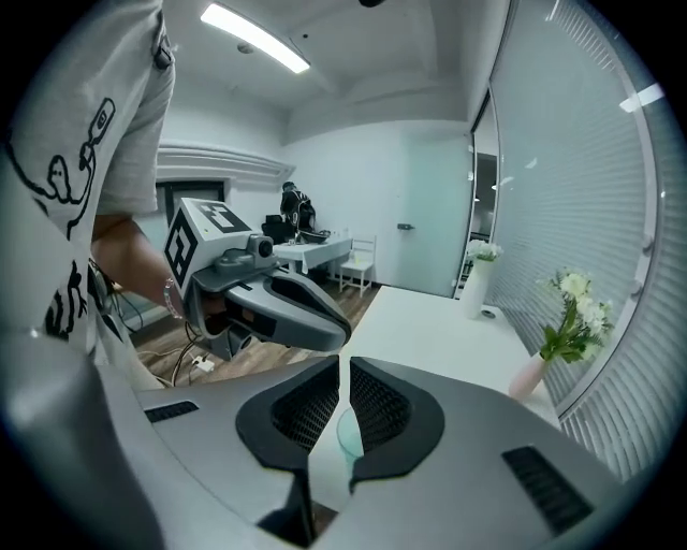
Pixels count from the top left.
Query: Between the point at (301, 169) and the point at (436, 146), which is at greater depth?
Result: The point at (301, 169)
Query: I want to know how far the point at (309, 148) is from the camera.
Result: Around 222 centimeters
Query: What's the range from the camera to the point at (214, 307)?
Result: Around 12 centimeters
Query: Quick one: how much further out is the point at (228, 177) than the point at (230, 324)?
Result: Around 179 centimeters
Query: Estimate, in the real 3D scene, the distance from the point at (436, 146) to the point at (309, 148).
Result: Around 191 centimeters
